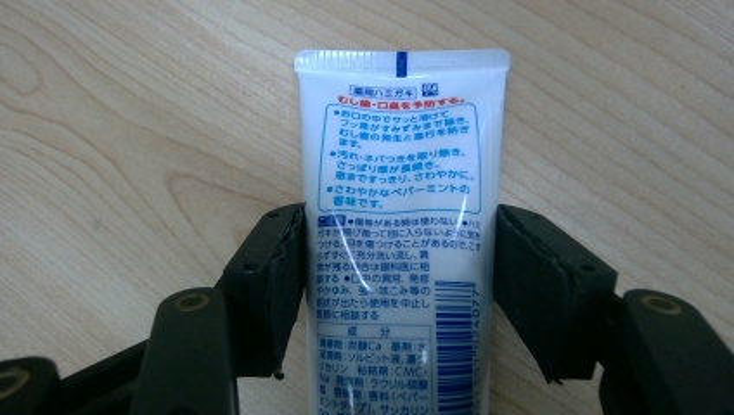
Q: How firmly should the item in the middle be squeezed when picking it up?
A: Gently, to avoid squeezing out the contents.
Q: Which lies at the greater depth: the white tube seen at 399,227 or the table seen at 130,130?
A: The table.
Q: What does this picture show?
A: A white tube with blue and red Japanese print lies between the black fingers of a gripper on a light wood-grain surface.
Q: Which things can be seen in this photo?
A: A white printed tube, two black gripper fingers and a light wood-grain surface are in view.
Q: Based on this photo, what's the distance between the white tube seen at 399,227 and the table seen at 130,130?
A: Approximately 3.6 in.
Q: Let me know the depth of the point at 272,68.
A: Approximately 4.6 in.
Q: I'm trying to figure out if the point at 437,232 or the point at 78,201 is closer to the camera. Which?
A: The point at 437,232.
